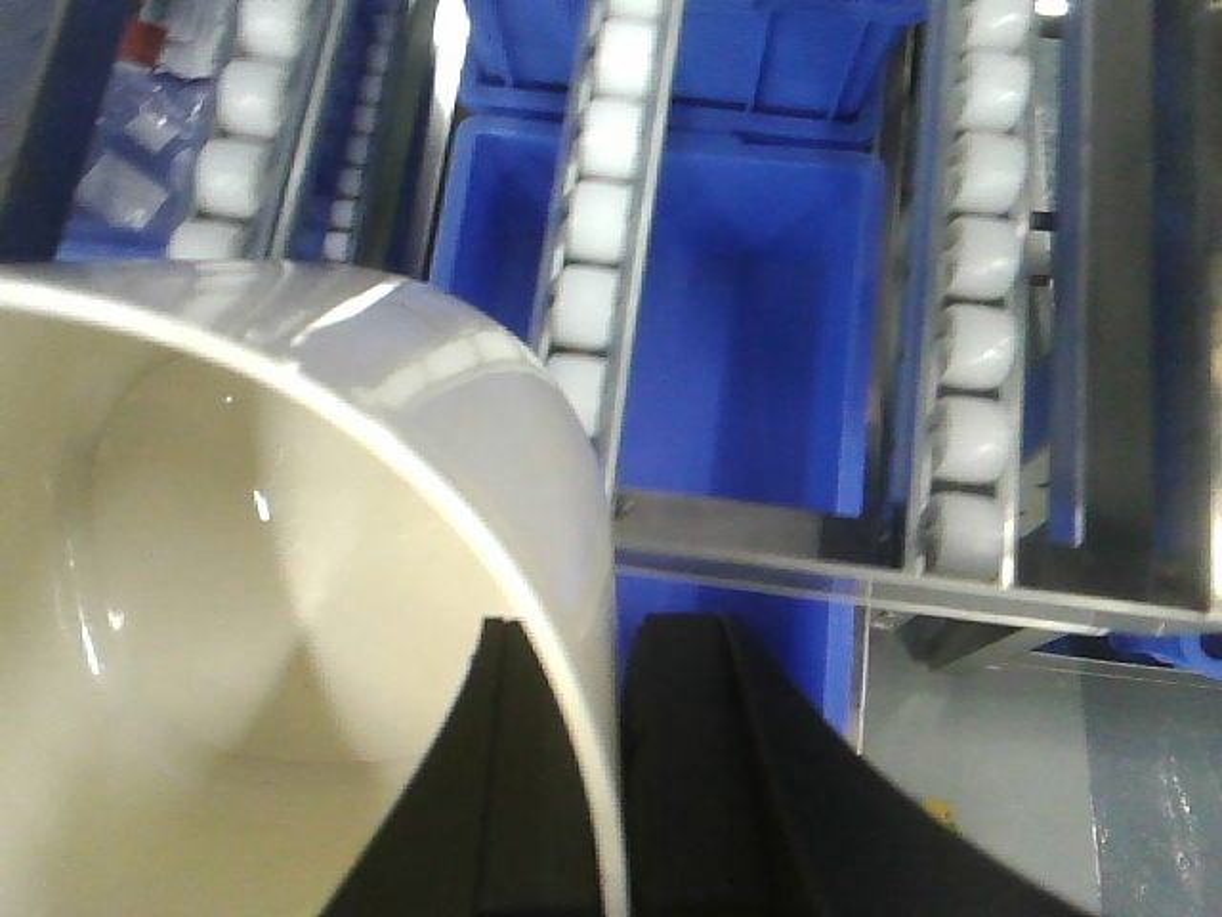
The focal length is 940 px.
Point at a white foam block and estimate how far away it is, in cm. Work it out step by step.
Position in the image: (978, 339)
Opposite edges: (978, 304), (978, 390)
Apparent size = 390 - 304 = 86 px
True size: about 3.2 cm
Distance = focal length * true size / apparent size = 940 * 3.2 / 86 = 35.0 cm
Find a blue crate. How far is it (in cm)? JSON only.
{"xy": [787, 71], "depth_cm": 72.1}
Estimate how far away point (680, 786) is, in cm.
8.2
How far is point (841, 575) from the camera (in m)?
0.329
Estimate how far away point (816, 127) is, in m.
0.762
